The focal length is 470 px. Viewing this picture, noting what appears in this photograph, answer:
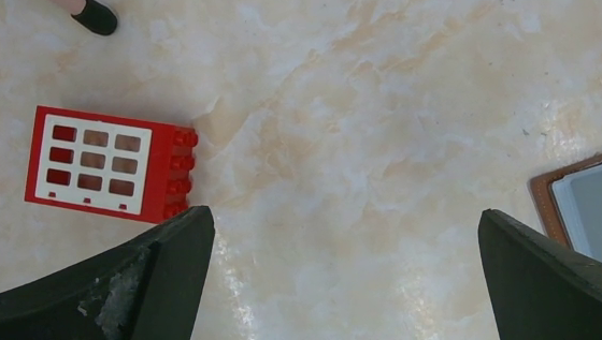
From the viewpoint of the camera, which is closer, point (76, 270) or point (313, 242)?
point (76, 270)

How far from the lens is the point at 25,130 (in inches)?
13.96

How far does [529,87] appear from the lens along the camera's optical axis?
0.943 ft

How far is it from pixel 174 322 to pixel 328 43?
23.2cm

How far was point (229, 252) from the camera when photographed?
0.326 m

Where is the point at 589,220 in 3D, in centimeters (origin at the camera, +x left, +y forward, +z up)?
(-17.9, 27.3, -3.2)

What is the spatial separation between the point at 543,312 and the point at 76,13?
0.325 m

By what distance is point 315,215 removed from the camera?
1.033 ft

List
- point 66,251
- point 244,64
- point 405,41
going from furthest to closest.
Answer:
point 66,251
point 244,64
point 405,41

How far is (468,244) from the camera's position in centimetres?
29.6

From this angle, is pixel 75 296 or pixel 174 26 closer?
pixel 75 296

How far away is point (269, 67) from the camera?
320 millimetres

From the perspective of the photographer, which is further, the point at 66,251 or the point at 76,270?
the point at 66,251

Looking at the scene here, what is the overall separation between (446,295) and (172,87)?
0.235 m

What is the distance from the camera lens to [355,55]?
0.308 m

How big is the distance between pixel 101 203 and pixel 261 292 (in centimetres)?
11.9

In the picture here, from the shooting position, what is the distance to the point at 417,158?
30.1 cm

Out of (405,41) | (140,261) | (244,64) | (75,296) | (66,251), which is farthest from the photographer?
(66,251)

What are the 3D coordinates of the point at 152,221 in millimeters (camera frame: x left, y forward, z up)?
(93, 302, -32)

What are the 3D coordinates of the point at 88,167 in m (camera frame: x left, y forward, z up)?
(0.135, 0.308, 0.002)

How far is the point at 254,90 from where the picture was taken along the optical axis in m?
0.322

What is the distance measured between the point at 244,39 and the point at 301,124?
7.2cm

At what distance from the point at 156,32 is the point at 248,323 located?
213 mm
